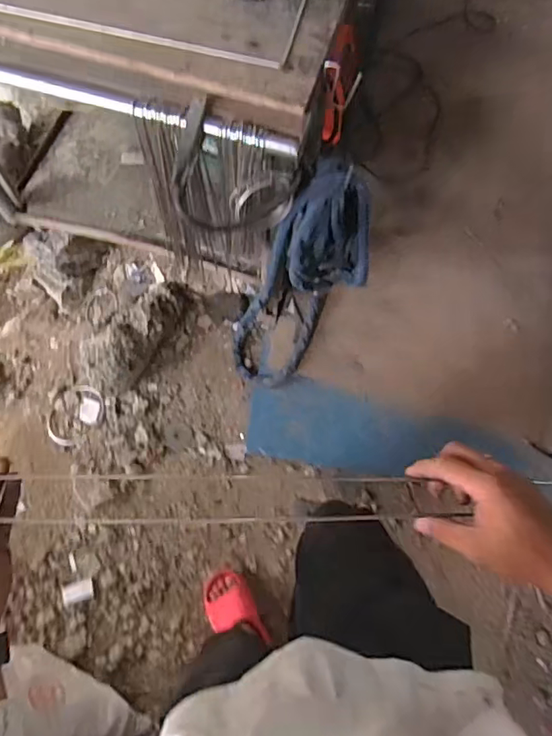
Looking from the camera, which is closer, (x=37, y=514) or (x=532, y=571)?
(x=532, y=571)

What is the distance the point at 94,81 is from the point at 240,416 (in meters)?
0.951

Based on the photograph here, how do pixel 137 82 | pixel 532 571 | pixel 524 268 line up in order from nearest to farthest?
pixel 532 571, pixel 137 82, pixel 524 268

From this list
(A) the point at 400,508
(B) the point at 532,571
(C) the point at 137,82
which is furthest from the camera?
(A) the point at 400,508

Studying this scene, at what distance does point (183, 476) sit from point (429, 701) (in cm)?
107.4

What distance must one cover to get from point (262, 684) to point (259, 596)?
35.88 inches

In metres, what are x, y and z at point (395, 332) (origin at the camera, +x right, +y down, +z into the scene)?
(0.353, -0.114, 1.531)

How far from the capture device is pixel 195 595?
1.420 meters

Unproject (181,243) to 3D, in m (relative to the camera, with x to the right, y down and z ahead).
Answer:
(-0.218, -0.293, 1.177)

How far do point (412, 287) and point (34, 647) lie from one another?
1379mm

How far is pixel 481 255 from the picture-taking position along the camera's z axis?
1.662m

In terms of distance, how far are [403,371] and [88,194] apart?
1.078 metres

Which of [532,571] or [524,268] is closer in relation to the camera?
[532,571]

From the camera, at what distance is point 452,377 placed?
5.024 feet

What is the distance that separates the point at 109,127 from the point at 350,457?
1.289 meters

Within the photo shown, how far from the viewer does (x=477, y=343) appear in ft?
5.052

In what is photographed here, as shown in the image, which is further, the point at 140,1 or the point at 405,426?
the point at 405,426

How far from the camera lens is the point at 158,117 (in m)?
0.827

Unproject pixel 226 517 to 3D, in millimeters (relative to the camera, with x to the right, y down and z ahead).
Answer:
(-133, 394, 1466)

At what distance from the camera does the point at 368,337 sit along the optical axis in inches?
59.40

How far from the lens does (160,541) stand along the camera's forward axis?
1459mm

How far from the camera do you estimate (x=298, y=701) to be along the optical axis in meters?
0.465

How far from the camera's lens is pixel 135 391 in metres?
1.555
